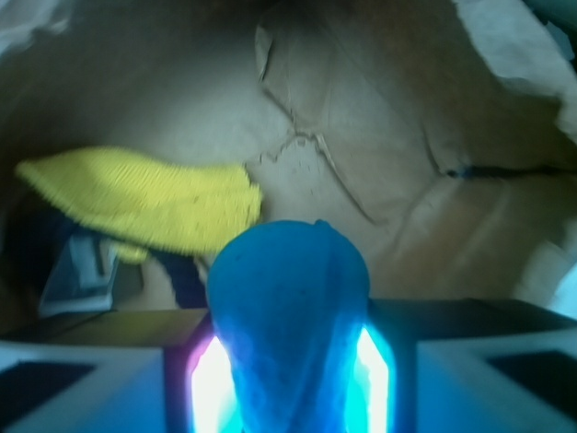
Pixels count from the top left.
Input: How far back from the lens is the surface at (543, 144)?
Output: 0.123 m
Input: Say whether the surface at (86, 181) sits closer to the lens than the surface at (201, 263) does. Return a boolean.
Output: True
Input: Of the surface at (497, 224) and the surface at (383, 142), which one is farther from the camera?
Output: The surface at (383, 142)
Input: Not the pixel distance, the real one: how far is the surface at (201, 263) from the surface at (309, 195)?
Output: 0.082 m
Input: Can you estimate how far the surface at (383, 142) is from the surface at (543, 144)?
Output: 0.087 m
